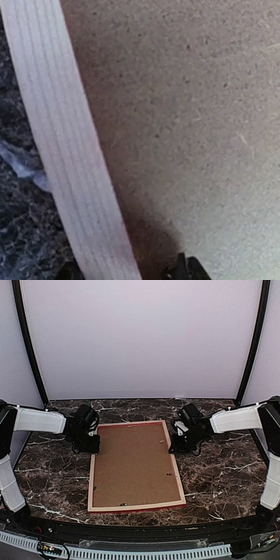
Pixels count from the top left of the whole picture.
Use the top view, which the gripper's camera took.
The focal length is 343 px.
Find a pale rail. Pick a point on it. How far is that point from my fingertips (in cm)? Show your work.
Where the fingertips would meet: at (131, 274), depth ≈ 9.2 cm
Pale rail: at (47, 82), depth ≈ 8.3 cm
Forward = object depth - fingertip depth = 8.3 - 9.2 = -0.9 cm
Right of the fingertips ≈ -2.1 cm
Down from the fingertips ≈ -5.7 cm
Straight-line distance = sqrt(forward^2 + right^2 + down^2) = sqrt((-0.9)^2 + (-2.1)^2 + (-5.7)^2) = 6.1 cm
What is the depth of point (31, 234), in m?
0.103
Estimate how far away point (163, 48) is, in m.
0.095
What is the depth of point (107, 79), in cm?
9.4
